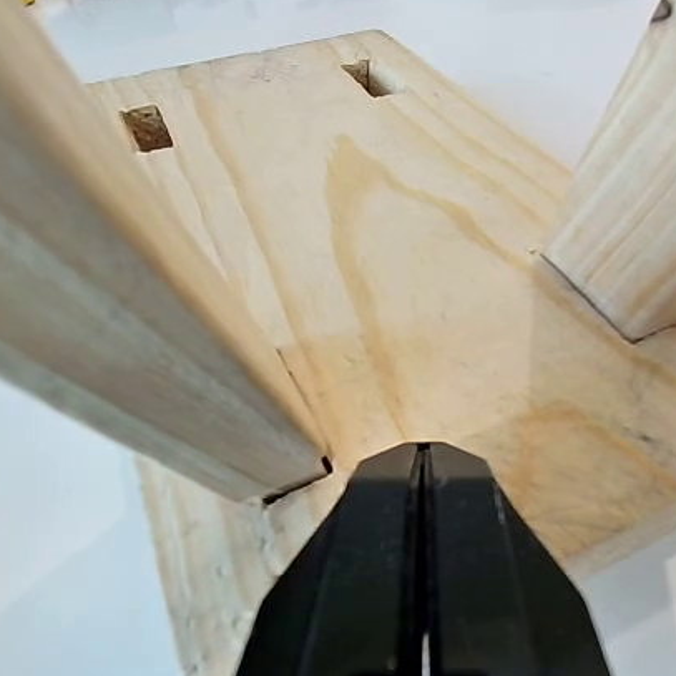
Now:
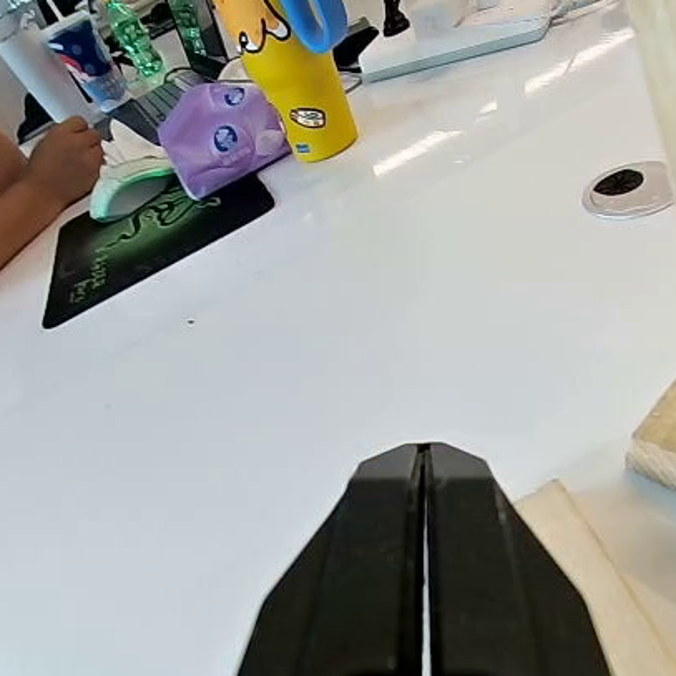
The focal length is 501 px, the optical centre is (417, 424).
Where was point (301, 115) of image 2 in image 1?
out of view
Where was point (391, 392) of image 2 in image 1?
out of view
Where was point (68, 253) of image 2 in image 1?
out of view
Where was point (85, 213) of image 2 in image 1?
out of view
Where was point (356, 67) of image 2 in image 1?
out of view
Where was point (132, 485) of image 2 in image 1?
out of view
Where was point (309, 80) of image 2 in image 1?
out of view
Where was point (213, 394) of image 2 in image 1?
out of view
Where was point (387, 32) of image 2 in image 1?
out of view
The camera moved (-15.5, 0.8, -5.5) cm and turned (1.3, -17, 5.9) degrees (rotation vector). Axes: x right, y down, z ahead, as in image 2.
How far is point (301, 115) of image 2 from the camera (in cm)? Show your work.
Match in image 1: out of view, so can't triangulate
Depth ~ 47.8 cm
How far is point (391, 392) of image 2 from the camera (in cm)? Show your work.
Match in image 1: out of view, so can't triangulate
Depth ~ 26.8 cm
